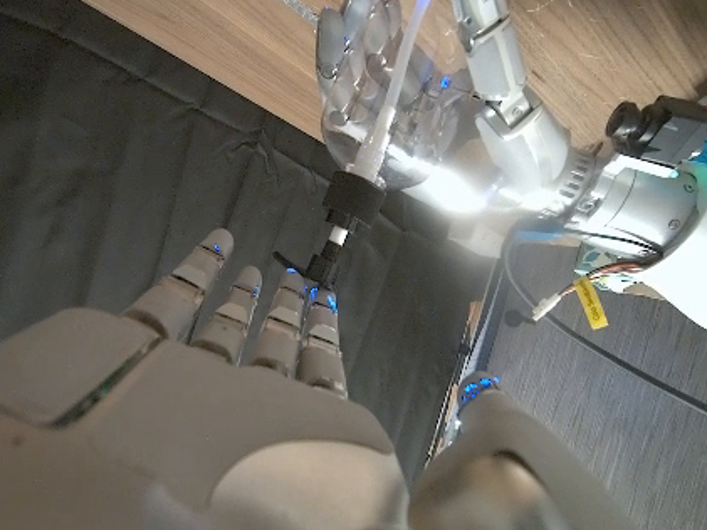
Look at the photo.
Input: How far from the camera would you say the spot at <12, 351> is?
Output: around 5.3 centimetres
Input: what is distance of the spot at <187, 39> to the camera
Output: around 49.1 centimetres
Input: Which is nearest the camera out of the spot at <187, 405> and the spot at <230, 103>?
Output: the spot at <187, 405>
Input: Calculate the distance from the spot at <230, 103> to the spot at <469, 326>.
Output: around 83.6 centimetres
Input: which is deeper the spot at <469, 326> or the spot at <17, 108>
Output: the spot at <469, 326>
